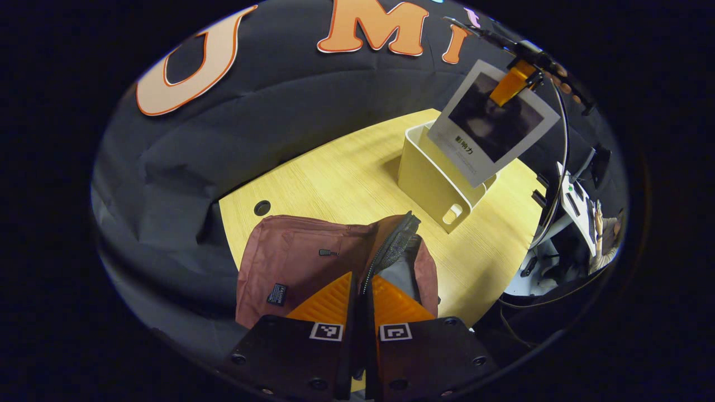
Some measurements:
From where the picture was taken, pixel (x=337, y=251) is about 32.0cm away.
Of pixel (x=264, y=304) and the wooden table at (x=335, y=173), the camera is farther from the wooden table at (x=335, y=173).
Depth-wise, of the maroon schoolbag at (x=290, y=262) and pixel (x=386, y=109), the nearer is the maroon schoolbag at (x=290, y=262).
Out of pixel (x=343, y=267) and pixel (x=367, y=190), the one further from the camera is pixel (x=367, y=190).
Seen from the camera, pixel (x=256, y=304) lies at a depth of 23.5cm.
